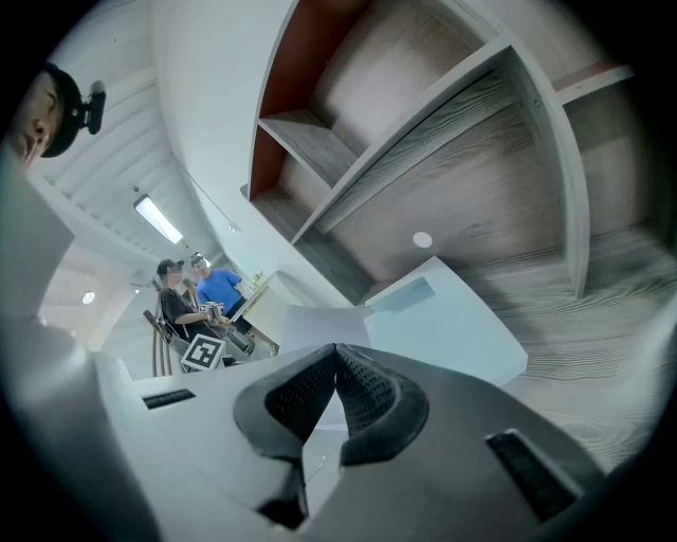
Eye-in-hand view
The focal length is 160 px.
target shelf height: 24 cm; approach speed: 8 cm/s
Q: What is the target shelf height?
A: The target shelf height is 24 cm.
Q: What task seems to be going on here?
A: A gripper is being used near a wooden shelf unit, by some pale sheet-like items.
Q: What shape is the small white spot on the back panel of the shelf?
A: Round
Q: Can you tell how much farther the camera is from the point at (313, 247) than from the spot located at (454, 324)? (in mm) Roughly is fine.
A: Around 330 millimetres
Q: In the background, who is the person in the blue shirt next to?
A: A person in a black shirt and dark cap
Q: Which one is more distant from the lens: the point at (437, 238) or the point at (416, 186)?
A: The point at (437, 238)
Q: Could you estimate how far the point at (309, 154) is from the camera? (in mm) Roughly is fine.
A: Around 253 millimetres
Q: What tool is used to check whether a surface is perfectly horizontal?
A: A spirit level
